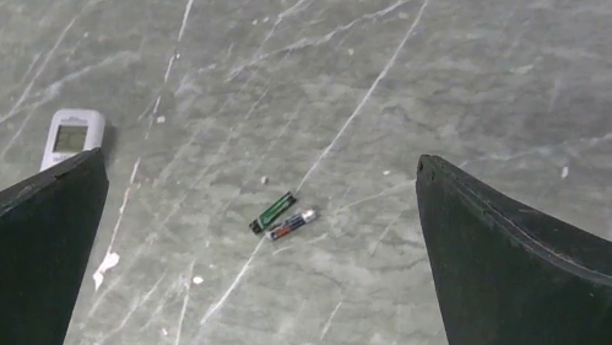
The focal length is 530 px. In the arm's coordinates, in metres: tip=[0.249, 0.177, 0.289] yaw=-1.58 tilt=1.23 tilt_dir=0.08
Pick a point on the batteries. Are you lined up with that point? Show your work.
Batteries: at (274, 213)
Going straight down, the gripper lands at: (364, 244)
Offset right in the image ≈ -0.069 m
Offset up in the image ≈ 0.024 m
Image right, in the arm's axes = (cos(yaw), sin(yaw)) = (cos(-1.58), sin(-1.58)) = (-0.009, -1.000)
Image up, in the arm's axes = (-sin(yaw), cos(yaw)) = (1.000, -0.009)
Move = offset right · image right + offset up · image up = -0.069 · (-0.009, -1.000) + 0.024 · (1.000, -0.009) = (0.025, 0.069) m
New position = tip + move = (0.249, 0.177) + (0.025, 0.069) = (0.274, 0.246) m
Length of the move = √(0.025² + 0.069²) = 0.073 m
Lined up (within 0.02 m)? 0.073 ≥ 0.02, so no
